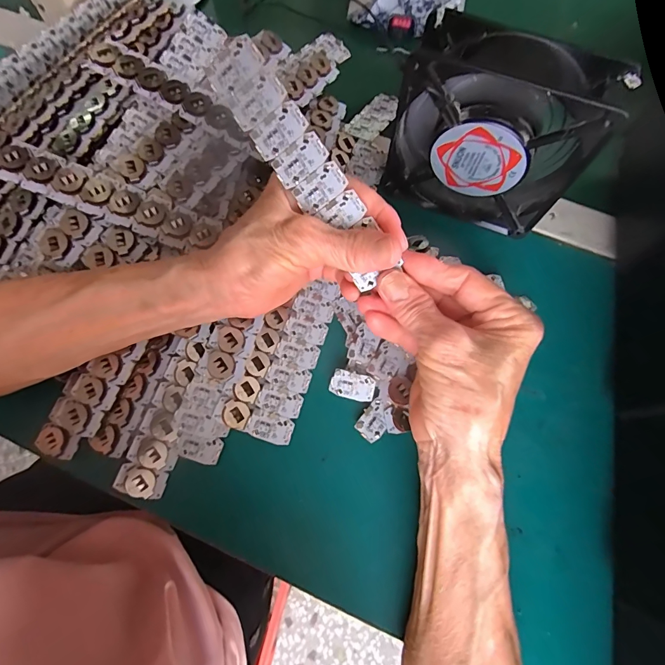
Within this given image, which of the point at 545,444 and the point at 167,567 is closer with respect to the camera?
the point at 545,444

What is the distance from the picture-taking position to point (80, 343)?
0.23m

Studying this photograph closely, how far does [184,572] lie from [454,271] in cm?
35.8

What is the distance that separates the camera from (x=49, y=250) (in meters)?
0.25

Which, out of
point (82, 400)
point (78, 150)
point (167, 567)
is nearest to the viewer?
point (82, 400)

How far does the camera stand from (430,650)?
199 mm

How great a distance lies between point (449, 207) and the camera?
1.035ft

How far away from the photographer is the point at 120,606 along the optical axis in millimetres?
310

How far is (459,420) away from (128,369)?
8.42 inches

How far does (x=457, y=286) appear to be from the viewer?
0.22m

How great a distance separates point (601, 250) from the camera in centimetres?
30.9

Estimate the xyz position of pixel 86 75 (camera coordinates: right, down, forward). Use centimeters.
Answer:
(-18.9, -19.8, 29.1)

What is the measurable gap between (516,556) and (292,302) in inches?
8.73

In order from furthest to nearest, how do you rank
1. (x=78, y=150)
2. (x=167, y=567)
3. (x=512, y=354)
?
(x=167, y=567) > (x=78, y=150) > (x=512, y=354)

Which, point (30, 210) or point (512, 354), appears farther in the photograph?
point (30, 210)

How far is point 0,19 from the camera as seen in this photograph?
39.3 cm

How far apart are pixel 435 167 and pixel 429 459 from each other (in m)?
0.20

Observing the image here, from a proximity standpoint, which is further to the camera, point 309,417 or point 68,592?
point 68,592

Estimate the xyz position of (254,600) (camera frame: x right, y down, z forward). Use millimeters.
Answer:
(-81, 277, 398)

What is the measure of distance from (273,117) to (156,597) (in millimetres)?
383

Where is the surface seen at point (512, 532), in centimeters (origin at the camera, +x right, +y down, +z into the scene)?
(11.6, 12.9, 24.9)

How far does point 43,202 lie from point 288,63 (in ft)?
0.73

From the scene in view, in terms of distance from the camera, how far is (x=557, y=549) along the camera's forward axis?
0.24m
